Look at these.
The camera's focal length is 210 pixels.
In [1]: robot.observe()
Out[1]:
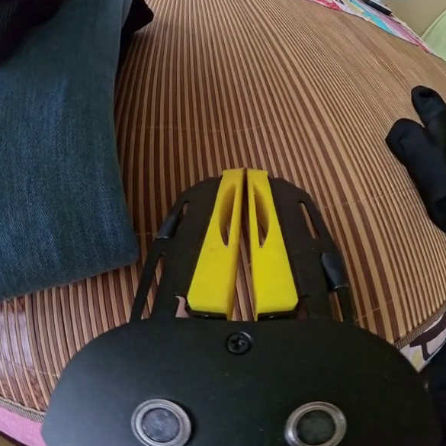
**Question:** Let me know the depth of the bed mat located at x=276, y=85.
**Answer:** 22.4 cm

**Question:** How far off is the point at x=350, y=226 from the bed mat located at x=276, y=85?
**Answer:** 19.0 cm

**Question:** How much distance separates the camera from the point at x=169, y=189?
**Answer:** 17.0 cm

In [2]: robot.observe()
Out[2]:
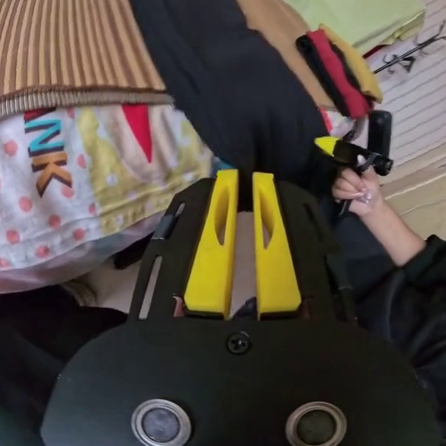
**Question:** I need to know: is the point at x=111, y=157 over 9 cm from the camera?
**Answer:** Yes

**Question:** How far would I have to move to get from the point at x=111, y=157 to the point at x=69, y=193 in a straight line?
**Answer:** 4.3 cm

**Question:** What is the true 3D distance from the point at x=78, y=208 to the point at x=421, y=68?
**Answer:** 302.3 cm

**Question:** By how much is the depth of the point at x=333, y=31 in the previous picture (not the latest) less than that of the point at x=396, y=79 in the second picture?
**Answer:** 117.9 cm

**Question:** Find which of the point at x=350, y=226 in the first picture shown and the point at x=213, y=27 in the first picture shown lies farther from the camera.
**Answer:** The point at x=213, y=27 in the first picture shown

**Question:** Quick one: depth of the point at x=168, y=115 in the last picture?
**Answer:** 18.8 cm

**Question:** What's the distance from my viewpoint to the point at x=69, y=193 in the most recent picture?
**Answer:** 13.8 cm

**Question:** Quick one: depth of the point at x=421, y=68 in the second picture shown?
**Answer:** 126.1 cm

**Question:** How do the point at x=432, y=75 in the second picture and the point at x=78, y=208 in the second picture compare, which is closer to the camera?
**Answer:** The point at x=78, y=208 in the second picture

